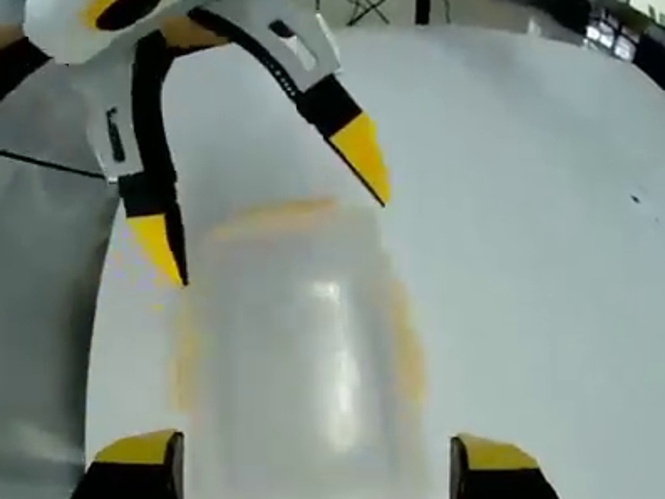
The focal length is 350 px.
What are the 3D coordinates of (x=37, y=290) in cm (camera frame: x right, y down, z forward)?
(-25.4, 2.9, 22.7)

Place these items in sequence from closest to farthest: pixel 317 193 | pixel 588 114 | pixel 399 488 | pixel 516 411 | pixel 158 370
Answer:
pixel 399 488
pixel 516 411
pixel 158 370
pixel 317 193
pixel 588 114

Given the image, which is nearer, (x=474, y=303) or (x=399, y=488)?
(x=399, y=488)

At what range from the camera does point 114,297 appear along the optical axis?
0.27 meters

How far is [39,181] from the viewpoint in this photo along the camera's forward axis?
0.826ft

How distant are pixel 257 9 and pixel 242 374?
0.22 meters

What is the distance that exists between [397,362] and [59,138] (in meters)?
0.39

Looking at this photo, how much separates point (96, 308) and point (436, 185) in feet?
1.10

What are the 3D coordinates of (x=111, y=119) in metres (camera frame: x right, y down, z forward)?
(-0.099, -0.063, 0.132)

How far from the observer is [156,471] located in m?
0.07

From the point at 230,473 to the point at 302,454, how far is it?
0.162 feet

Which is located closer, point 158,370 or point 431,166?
point 158,370

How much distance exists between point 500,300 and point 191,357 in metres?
0.24

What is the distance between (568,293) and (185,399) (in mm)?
316

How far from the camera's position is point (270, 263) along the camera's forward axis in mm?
279

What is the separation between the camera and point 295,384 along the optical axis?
22.2 cm

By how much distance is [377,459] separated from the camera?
0.19m

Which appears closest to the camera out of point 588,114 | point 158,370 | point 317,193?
point 158,370

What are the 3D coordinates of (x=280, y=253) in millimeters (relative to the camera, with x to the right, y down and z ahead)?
(-42, 3, 284)

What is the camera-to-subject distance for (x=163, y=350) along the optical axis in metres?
0.24

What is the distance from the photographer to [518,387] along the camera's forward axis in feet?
0.70

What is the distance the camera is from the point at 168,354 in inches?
9.32

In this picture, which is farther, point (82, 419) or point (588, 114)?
point (588, 114)
